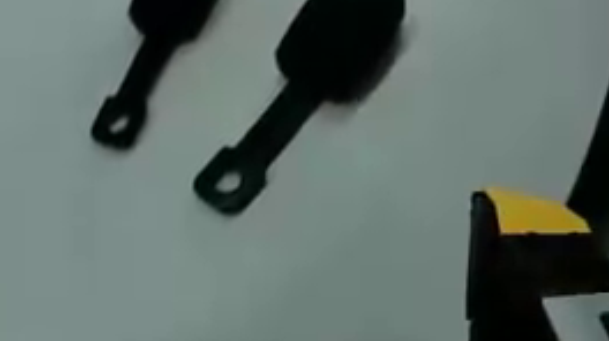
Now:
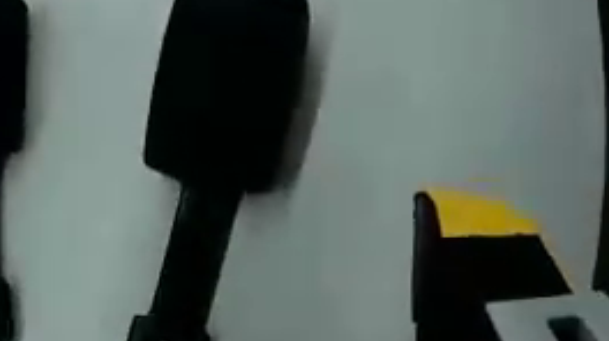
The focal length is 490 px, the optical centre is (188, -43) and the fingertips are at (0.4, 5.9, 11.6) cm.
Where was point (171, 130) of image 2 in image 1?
[296, 43]
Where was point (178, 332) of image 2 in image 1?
[248, 164]
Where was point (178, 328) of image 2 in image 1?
[249, 161]
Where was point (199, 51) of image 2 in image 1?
[331, 2]
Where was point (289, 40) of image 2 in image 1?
[387, 10]
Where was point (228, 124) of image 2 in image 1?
[333, 43]
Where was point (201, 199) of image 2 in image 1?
[297, 90]
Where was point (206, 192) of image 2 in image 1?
[304, 84]
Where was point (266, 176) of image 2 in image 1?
[344, 92]
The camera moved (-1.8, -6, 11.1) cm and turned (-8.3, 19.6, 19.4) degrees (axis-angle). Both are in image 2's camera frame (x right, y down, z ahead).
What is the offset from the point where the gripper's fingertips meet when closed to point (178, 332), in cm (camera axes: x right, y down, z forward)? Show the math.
In image 1: (248, 164)
Lens distortion: too large to triangulate
Depth by eye: about 13.2 cm
Right of the camera: about -0.3 cm
Down from the camera: about 12.9 cm
Offset = (right, down, depth) - fingertips = (-0.3, 12.9, 13.2) - (0.4, 5.9, 11.6) = (-0.7, 7.0, 1.6) cm
Between the fingers? no
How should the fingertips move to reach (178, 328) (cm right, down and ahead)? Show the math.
In image 1: (249, 161)
Lens distortion: too large to triangulate
Depth by eye: about 13.3 cm
Right of the camera: about -0.3 cm
Down from the camera: about 12.8 cm
Offset = (right, down, depth) - fingertips = (-0.3, 12.8, 13.3) - (0.4, 5.9, 11.6) = (-0.7, 6.9, 1.7) cm
Between the fingers? no
